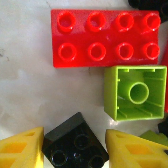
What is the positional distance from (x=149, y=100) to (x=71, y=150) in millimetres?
58

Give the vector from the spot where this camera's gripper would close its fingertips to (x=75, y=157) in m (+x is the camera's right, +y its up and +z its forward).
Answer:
(0.001, -0.009, -0.012)

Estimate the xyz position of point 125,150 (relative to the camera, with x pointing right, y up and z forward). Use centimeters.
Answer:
(2.0, -3.1, 6.5)

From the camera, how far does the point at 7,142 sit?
0.224ft

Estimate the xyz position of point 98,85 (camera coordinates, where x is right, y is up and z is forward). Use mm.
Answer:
(10, -1, 101)

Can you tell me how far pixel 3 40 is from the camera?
3.36 inches

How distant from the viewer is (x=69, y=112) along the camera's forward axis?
0.10 meters

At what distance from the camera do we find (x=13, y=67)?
88 mm

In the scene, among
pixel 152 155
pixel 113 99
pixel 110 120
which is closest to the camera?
pixel 152 155

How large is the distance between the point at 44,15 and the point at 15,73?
0.04 m

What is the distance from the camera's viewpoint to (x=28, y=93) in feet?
0.30

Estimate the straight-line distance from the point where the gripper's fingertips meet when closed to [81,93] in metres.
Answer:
0.03

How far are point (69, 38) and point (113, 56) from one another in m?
0.03

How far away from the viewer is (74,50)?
0.235ft

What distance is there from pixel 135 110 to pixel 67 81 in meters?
0.05

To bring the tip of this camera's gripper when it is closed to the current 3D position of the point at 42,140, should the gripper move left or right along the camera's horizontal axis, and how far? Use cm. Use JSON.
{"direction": "left", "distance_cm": 2.1}

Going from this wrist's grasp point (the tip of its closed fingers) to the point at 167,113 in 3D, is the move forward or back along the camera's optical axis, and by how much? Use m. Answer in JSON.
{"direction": "forward", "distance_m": 0.018}

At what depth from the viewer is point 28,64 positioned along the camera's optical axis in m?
0.09

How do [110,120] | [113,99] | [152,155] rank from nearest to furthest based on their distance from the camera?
1. [152,155]
2. [113,99]
3. [110,120]

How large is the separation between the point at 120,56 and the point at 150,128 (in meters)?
0.07

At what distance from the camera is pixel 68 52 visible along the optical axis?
2.85 inches

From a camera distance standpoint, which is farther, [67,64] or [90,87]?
[90,87]

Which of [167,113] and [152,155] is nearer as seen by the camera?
[152,155]

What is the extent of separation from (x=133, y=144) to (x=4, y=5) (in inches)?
4.39

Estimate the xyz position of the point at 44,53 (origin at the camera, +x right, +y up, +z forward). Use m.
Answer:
(-0.027, 0.021, 0.091)

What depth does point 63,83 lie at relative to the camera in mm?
96

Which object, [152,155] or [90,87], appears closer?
[152,155]
